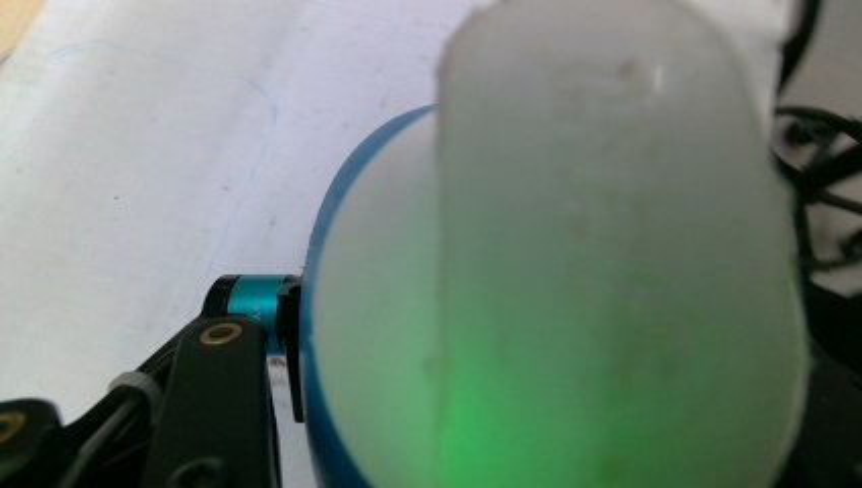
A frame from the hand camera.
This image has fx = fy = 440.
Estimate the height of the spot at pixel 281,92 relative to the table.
0.0 centimeters
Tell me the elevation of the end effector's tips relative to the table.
14.7 centimeters
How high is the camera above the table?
25.9 centimeters
